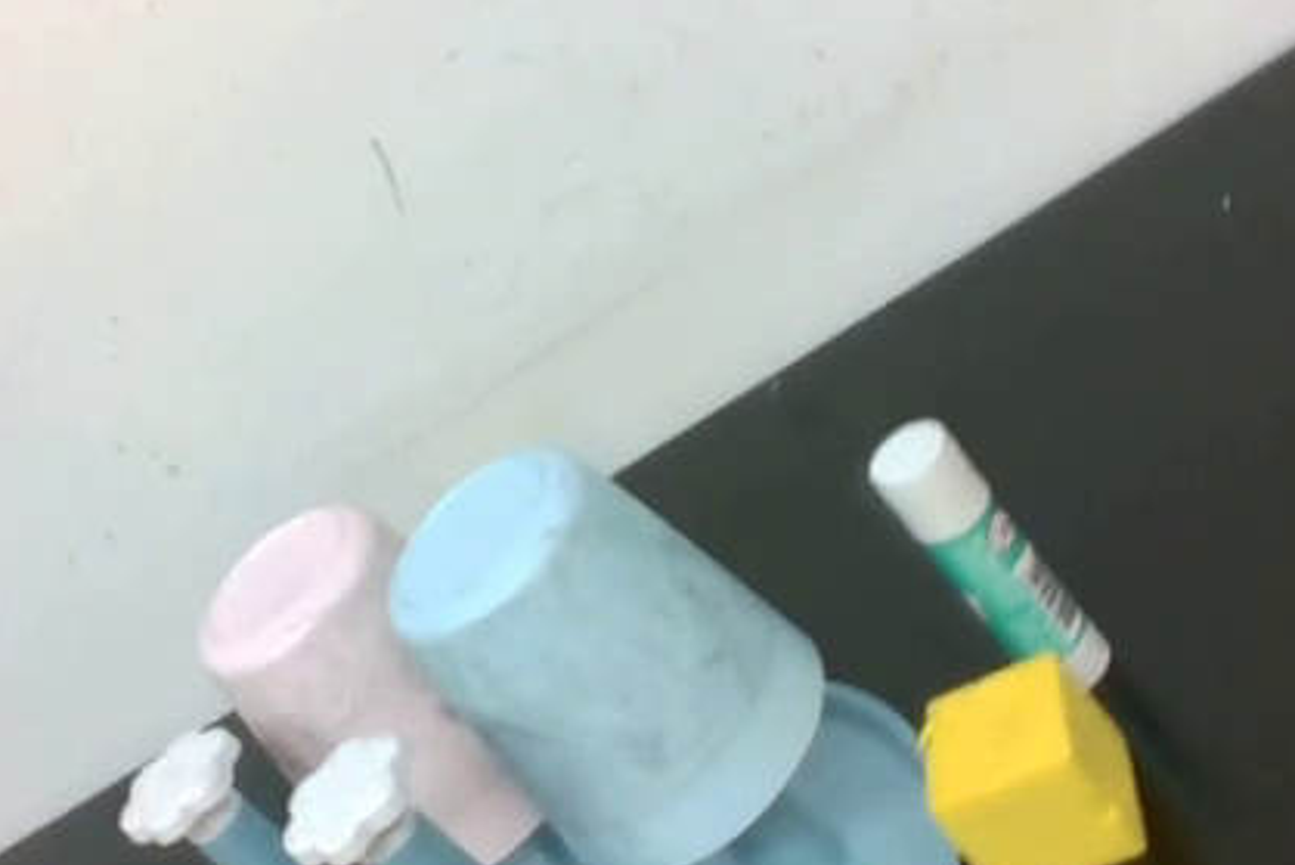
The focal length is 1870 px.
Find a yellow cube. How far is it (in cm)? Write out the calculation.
Location: (1033, 795)
Edges: (933, 813), (1121, 743)
Span in the image = √((1121 - 933)² + (813 - 743)²) = 201 px
Real span ≈ 4.1 cm
Distance = focal length · real span / span in the image = 1870 · 4.1 / 201 = 38.1 cm
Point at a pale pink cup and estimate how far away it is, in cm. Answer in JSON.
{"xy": [298, 646], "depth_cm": 38.1}
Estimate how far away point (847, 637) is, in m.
0.460
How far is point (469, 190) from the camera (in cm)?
52.9
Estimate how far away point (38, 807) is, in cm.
67.9
